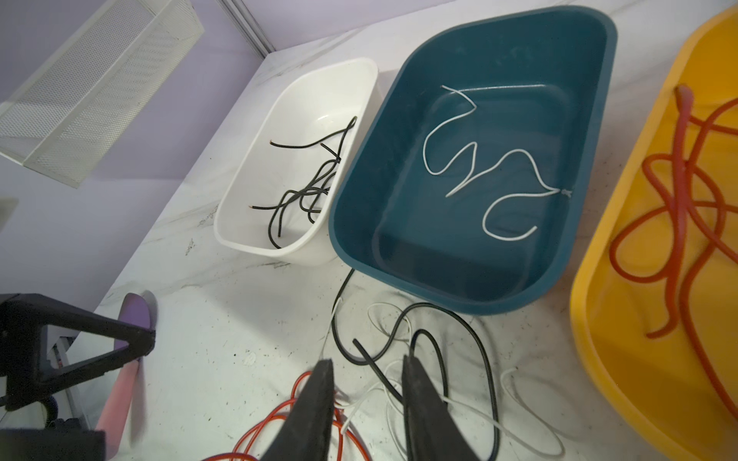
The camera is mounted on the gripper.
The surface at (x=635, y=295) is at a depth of 15.9 centimetres.
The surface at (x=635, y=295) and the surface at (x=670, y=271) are 2.3 centimetres apart.
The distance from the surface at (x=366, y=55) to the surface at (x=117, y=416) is 56.5 centimetres.
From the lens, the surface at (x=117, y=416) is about 28.9 centimetres away.
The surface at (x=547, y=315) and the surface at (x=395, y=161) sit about 17.8 centimetres from each other.
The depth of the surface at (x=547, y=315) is 17.7 centimetres.
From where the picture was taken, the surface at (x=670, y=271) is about 15.6 centimetres away.
